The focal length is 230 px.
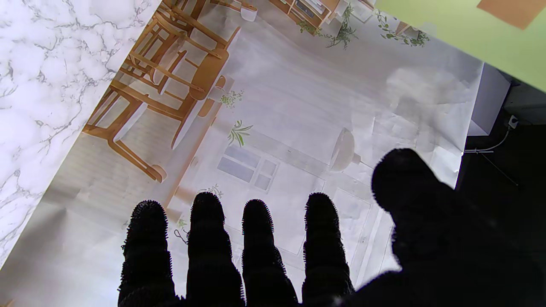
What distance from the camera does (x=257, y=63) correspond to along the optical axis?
72.9 cm

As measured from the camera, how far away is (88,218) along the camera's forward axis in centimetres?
48.5

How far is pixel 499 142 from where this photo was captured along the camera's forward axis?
210.3 centimetres

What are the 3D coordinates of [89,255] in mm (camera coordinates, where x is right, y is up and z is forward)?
(-359, -200, 465)

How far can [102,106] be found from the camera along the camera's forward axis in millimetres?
552

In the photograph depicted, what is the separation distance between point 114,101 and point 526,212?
3.500 m

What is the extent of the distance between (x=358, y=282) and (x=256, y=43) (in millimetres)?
783

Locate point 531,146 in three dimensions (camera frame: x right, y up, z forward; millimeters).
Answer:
(2489, 94, 2144)

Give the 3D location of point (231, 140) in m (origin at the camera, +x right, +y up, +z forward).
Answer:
(-0.099, 0.044, 0.649)

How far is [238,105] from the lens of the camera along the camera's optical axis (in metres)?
0.683

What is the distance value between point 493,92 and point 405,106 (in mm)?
1738

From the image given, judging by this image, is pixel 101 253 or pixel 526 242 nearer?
pixel 101 253

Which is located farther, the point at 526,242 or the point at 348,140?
the point at 526,242

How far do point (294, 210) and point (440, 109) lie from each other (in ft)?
2.394

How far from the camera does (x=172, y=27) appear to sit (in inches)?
26.22

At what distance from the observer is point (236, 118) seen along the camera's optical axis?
26.39 inches

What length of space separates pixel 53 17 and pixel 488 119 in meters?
2.568

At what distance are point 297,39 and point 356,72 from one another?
232 mm

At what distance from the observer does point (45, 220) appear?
1.416ft

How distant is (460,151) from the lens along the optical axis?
0.893 meters

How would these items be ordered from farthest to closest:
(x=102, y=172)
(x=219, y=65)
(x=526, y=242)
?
1. (x=526, y=242)
2. (x=219, y=65)
3. (x=102, y=172)

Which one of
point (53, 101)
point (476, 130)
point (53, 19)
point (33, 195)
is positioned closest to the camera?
point (53, 19)

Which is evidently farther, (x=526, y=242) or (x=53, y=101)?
(x=526, y=242)
